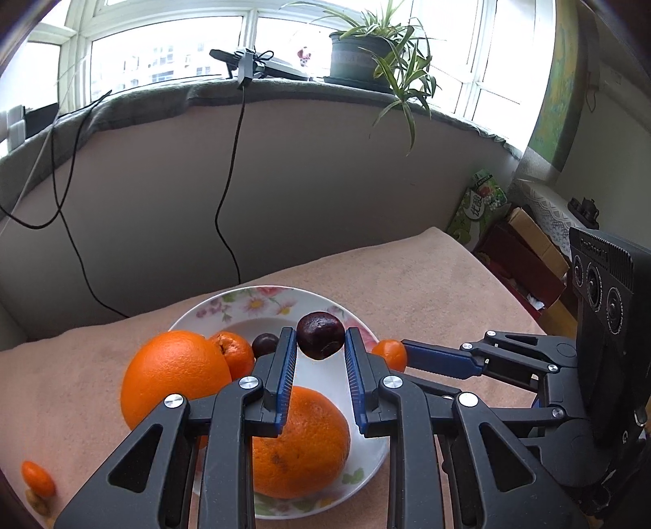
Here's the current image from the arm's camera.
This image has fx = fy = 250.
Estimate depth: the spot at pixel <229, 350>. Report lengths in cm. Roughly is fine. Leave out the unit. 16
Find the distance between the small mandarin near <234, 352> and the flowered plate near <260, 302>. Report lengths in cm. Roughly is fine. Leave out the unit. 6
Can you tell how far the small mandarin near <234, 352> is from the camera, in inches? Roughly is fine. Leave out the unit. 6
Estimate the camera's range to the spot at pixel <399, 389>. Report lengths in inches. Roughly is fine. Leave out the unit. 3
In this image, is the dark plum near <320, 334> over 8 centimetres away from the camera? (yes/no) yes
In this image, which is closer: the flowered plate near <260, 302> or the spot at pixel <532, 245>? flowered plate near <260, 302>
